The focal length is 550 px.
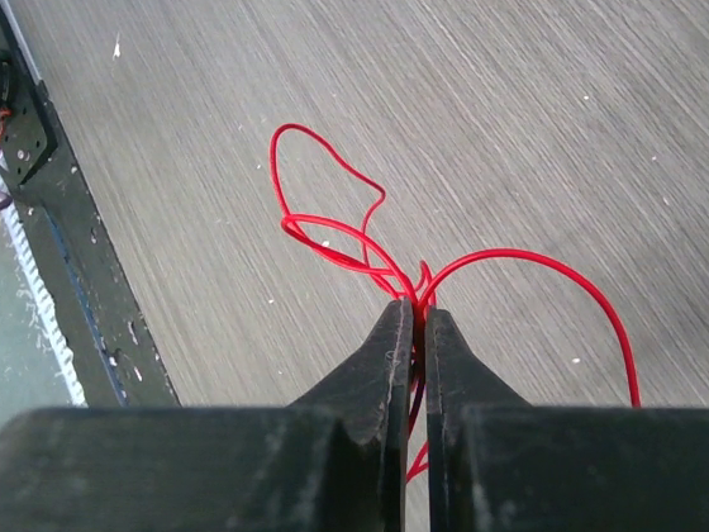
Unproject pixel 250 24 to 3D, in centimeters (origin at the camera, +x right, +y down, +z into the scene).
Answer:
(-7.3, -17.2, 40.0)

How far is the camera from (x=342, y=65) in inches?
13.91

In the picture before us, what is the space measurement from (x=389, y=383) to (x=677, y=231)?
213 mm

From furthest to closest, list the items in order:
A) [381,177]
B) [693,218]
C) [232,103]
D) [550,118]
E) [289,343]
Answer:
[232,103], [289,343], [381,177], [550,118], [693,218]

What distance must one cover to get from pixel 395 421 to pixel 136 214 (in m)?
0.449

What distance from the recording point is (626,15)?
0.251 metres

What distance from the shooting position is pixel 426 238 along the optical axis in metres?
0.321

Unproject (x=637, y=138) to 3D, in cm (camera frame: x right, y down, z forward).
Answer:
(13.8, -6.2, 25.0)

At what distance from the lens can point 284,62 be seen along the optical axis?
382 mm

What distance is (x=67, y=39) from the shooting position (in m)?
0.533

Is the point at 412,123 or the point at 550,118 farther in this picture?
the point at 412,123

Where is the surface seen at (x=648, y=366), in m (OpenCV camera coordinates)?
(0.144, 0.049, 0.250)

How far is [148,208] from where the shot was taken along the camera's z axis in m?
0.471

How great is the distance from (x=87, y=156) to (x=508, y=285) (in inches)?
15.97

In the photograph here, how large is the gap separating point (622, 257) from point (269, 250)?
236 millimetres

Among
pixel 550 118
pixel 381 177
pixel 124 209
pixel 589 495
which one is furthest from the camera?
pixel 124 209

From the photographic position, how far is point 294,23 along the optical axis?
37.6 centimetres

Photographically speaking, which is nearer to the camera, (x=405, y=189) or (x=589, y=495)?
(x=589, y=495)

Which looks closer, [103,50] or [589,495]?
[589,495]

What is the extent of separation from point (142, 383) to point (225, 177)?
7.51 inches

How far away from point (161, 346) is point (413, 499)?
24.4 centimetres

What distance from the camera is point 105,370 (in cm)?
50.5

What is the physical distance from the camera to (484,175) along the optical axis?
0.979 feet
